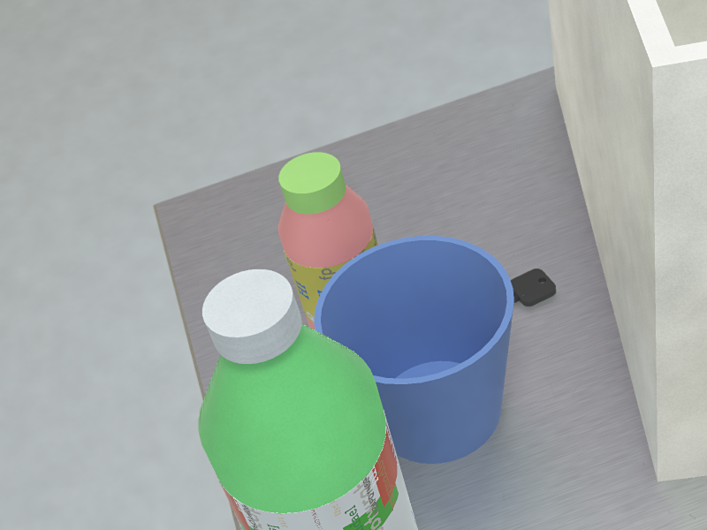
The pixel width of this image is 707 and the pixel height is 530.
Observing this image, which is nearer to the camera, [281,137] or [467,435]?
[467,435]

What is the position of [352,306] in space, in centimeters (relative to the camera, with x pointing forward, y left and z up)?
(51.9, 0.1, -2.0)

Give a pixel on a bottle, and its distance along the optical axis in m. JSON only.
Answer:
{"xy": [294, 418], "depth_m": 0.366}

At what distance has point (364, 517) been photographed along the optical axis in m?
0.40

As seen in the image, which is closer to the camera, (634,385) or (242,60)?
(634,385)

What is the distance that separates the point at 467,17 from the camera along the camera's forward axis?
2.30 meters

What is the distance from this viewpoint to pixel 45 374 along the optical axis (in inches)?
70.67

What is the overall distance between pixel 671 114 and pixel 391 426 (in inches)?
8.08

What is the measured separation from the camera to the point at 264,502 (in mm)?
381

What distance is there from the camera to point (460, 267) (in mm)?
515

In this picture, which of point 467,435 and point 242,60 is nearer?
point 467,435

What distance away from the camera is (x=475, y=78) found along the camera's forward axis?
7.022ft

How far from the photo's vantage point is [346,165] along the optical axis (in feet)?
2.25

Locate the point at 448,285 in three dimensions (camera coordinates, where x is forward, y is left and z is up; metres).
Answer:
(0.526, -0.045, -0.010)

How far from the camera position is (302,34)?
93.60 inches

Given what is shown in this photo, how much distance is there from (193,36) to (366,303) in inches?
80.13

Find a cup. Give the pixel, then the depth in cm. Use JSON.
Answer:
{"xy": [424, 333], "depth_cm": 54.6}

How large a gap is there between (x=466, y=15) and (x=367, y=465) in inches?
79.47

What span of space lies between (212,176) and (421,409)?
1652mm
